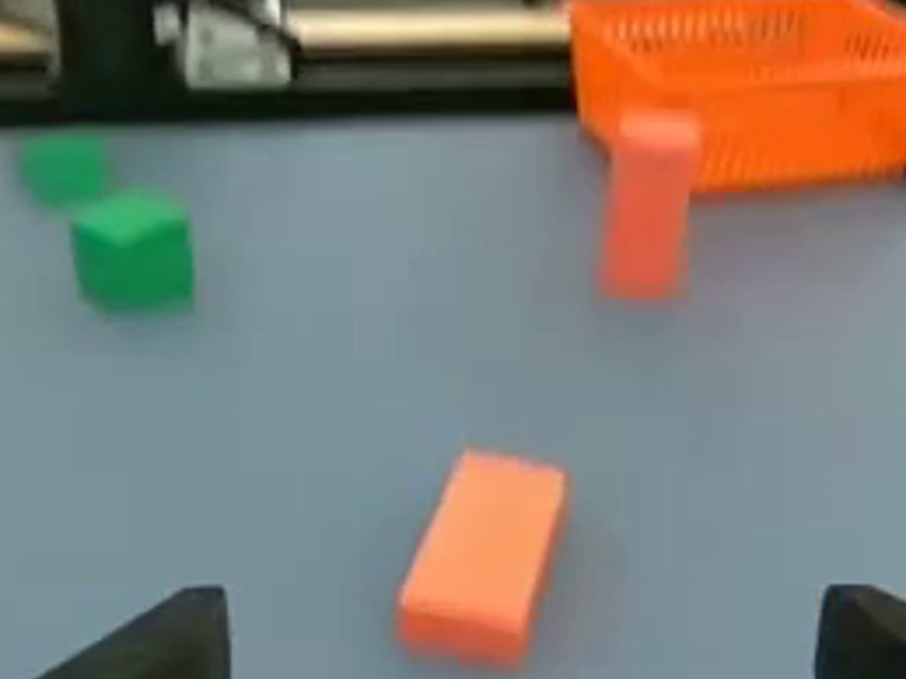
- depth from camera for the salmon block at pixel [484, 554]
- roughly 10.8 inches
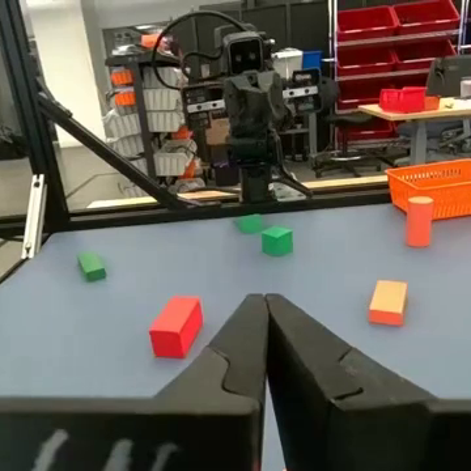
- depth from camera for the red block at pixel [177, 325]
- roughly 14.9 inches
